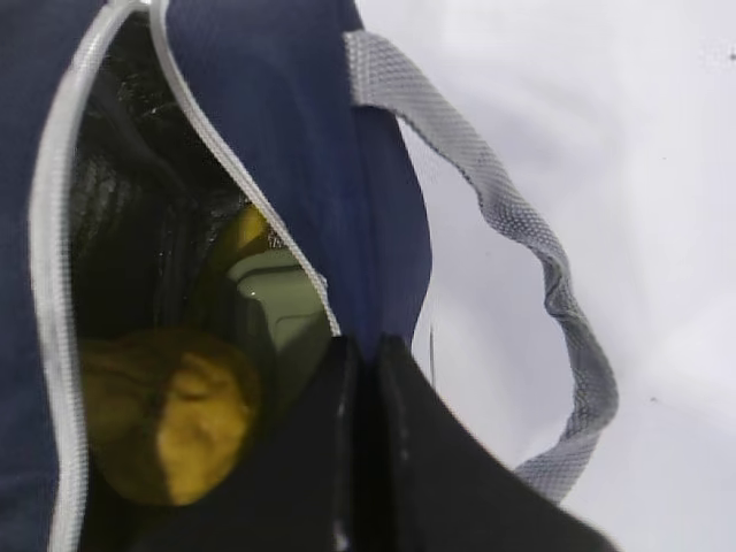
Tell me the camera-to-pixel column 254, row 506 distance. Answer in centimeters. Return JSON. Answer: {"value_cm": 6.4}
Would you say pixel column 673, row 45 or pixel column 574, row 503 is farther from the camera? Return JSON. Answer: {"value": "pixel column 673, row 45"}
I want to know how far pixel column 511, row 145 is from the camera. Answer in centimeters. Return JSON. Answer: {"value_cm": 34.3}
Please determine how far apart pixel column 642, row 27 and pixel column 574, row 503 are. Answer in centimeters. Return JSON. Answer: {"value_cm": 28.0}
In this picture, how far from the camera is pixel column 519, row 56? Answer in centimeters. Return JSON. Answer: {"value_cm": 35.7}
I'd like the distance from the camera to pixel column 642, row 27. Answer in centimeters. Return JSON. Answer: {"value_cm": 35.0}
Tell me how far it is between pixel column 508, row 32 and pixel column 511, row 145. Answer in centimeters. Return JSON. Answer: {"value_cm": 7.9}
